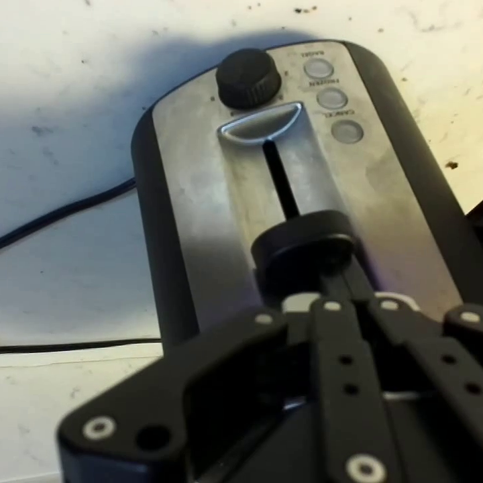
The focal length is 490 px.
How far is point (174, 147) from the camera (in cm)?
21.7
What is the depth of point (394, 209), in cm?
18.0
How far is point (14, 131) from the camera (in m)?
0.265
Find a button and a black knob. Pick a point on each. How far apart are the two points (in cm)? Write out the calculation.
Button: pixel (347, 129), depth ≈ 19.9 cm
Black knob: pixel (248, 76), depth ≈ 20.2 cm
Difference in the image plane ≈ 4.6 cm
Depth difference = 20.2 − 19.9 = 0.3 cm
Distance = √(difference in the image plane² + depth difference²) = √(4.6² + 0.3²) = 4.6 cm
